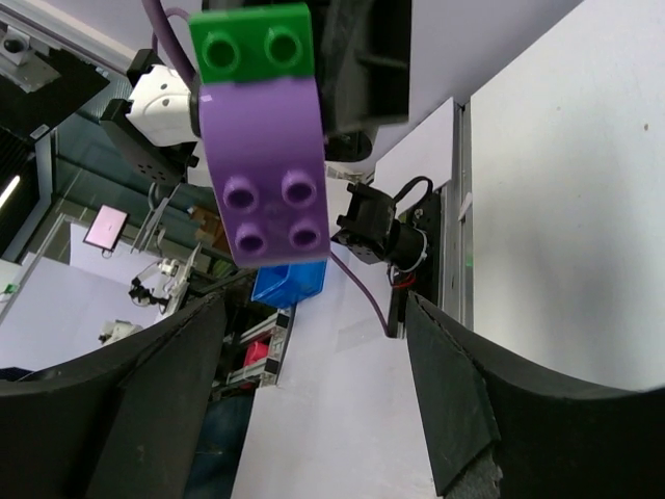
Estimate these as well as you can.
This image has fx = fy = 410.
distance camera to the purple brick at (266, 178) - 11.5cm
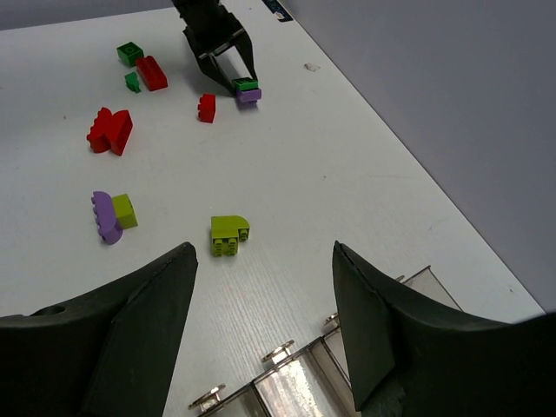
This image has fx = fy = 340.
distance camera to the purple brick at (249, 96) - 55.9cm
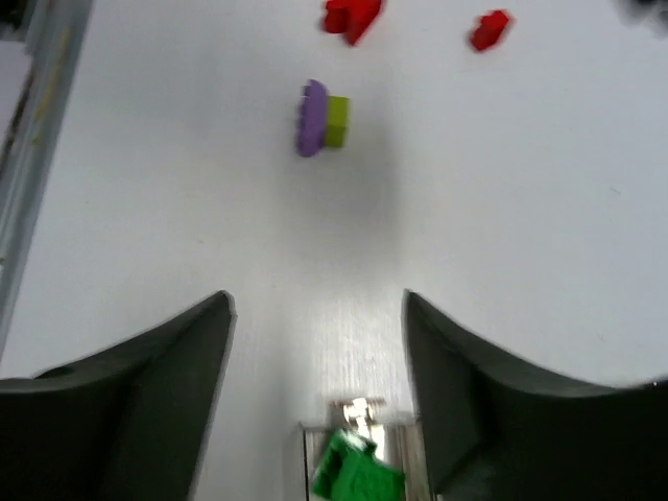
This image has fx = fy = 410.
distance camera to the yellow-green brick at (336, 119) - 35.9cm
